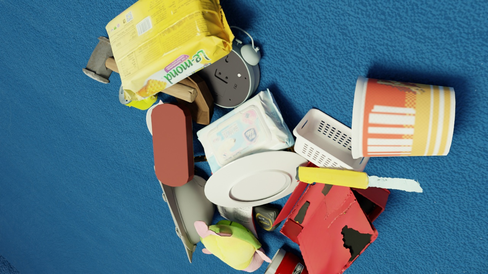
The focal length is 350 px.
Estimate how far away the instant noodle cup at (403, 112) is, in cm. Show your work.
Opposite edges: (352, 117), (455, 117)
Actual size across the line of sight ~ 14.8 cm
Size in pixels = 455 - 352 = 103 px
Depth = focal length * actual size / size in pixels = 350 * 14.8 / 103 = 50.3 cm
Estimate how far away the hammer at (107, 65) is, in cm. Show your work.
Opposite edges: (96, 45), (194, 101)
Actual size across the line of sight ~ 22.8 cm
Size in pixels = sqrt((194 - 96)**2 + (101 - 45)**2) = 113 px
Depth = focal length * actual size / size in pixels = 350 * 22.8 / 113 = 70.6 cm
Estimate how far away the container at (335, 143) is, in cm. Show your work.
Opposite edges: (297, 124), (365, 167)
Actual size across the line of sight ~ 13.8 cm
Size in pixels = sqrt((365 - 297)**2 + (167 - 124)**2) = 80 px
Depth = focal length * actual size / size in pixels = 350 * 13.8 / 80 = 60.4 cm
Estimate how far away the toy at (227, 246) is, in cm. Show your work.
Opposite edges: (194, 222), (271, 262)
Actual size across the line of sight ~ 19.8 cm
Size in pixels = sqrt((271 - 194)**2 + (262 - 222)**2) = 87 px
Depth = focal length * actual size / size in pixels = 350 * 19.8 / 87 = 79.7 cm
